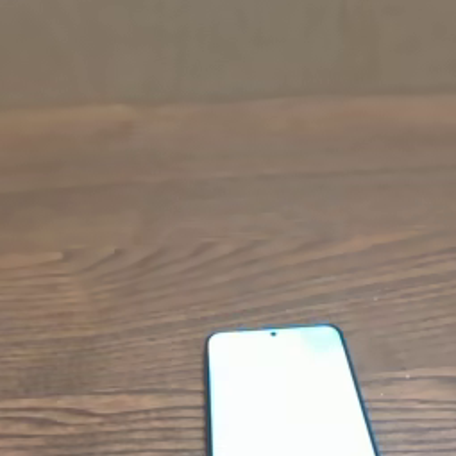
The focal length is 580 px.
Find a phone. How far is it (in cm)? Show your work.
Pixel: (290, 431)
Endpoints: (209, 413), (364, 409)
Apparent size = √((364 − 209)² + (413 − 409)²) = 155 px
Real size ≈ 7.5 cm
Depth = focal length × real size / apparent size = 580 × 7.5 / 155 = 28.1 cm
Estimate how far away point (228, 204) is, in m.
0.452
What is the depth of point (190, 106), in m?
0.613
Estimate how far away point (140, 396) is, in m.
0.299
